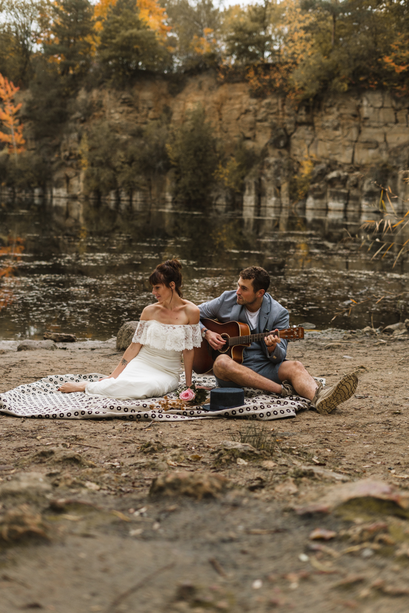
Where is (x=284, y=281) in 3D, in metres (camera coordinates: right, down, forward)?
(2.08, -0.66, 13.75)

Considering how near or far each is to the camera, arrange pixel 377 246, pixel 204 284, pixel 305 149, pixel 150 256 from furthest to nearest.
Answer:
pixel 305 149, pixel 377 246, pixel 150 256, pixel 204 284

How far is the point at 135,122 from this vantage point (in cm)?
5369

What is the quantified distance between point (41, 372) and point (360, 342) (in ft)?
15.8

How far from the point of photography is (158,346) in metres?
5.25

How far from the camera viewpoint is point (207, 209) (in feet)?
152

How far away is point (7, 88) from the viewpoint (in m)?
57.8

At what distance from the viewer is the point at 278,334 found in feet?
16.5

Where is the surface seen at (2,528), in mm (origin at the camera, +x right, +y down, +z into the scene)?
(-736, 809, 1930)

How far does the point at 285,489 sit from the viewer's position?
265cm

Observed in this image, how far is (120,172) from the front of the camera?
164 ft

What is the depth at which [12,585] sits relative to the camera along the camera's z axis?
1.71 metres

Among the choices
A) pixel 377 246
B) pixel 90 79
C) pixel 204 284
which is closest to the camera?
pixel 204 284

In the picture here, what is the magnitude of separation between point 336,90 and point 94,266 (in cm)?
3732

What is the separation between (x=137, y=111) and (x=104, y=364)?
5163 cm

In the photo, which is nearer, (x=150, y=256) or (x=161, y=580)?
(x=161, y=580)

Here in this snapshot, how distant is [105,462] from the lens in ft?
11.0

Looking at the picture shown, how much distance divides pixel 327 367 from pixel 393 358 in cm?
103

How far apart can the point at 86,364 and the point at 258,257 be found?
11.5m

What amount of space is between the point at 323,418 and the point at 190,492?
2.52 metres

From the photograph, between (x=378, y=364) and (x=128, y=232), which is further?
(x=128, y=232)

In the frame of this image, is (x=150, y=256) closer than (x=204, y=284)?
No

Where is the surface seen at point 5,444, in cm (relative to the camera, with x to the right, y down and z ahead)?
(-140, 97, 373)
